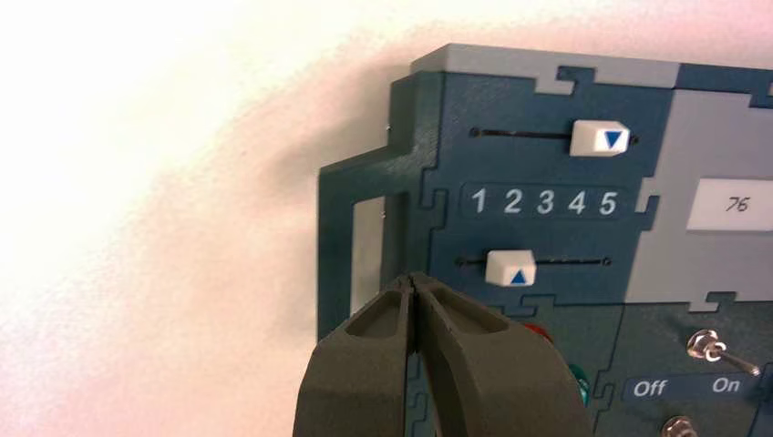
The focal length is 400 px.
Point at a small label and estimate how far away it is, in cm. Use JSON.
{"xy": [735, 205], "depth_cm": 18.5}
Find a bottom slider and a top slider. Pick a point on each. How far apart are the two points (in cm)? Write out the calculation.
Bottom slider: at (510, 269), depth ≈ 16.2 cm
Top slider: at (598, 138), depth ≈ 14.8 cm
Gap across the image ≈ 5.9 cm
Depth gap = 16.2 - 14.8 = 1.4 cm
Total distance = √(gap across the image² + depth gap²) = √(5.9² + 1.4²) = 6.1 cm
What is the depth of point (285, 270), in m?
0.256
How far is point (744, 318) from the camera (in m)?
0.203
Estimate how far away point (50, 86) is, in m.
0.212
